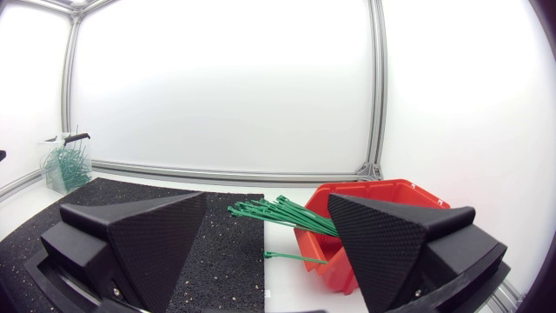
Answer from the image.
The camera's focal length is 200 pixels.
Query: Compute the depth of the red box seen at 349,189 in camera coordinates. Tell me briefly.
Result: Approximately 31.9cm.
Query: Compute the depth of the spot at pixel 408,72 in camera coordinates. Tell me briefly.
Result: Approximately 42.9cm.
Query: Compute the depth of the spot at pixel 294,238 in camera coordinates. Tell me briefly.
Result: Approximately 35.8cm.
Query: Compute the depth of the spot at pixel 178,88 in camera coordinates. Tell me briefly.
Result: Approximately 58.5cm.
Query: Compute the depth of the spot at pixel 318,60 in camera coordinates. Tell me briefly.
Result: Approximately 57.9cm.
